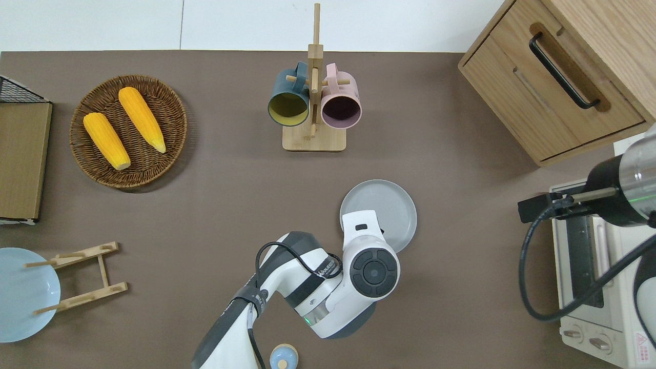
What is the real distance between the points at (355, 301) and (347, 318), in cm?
3.5
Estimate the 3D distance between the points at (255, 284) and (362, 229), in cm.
23.3
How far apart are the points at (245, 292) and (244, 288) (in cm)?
1.3
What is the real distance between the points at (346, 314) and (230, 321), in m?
0.167
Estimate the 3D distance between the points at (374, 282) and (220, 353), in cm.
21.6
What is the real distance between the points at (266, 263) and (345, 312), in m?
0.135
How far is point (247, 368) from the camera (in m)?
0.408
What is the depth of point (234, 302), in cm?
46.8
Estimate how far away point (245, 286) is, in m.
0.491
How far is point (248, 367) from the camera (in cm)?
41.0
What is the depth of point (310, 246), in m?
0.552
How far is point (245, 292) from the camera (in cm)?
47.5
